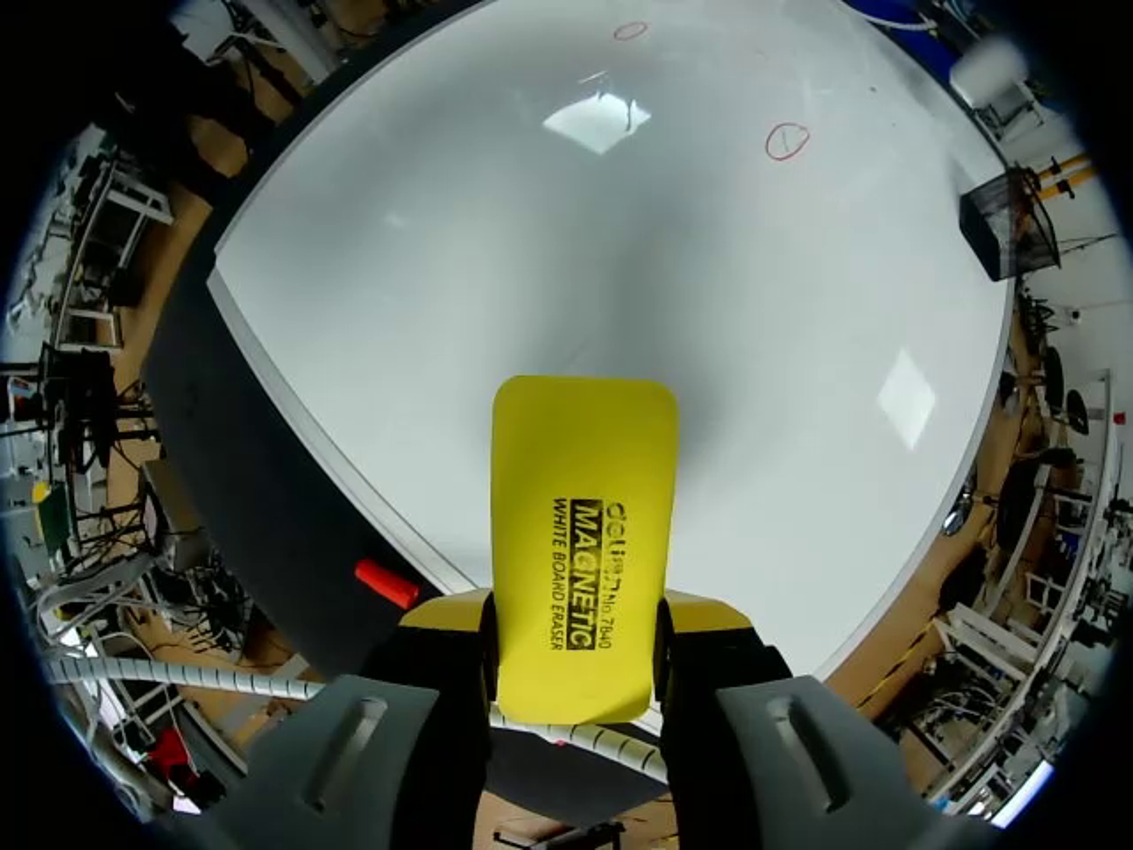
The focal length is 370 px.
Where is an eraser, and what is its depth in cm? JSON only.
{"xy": [585, 480], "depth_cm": 8.6}
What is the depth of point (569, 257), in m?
0.171
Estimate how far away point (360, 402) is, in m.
0.179
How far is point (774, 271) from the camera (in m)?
0.168
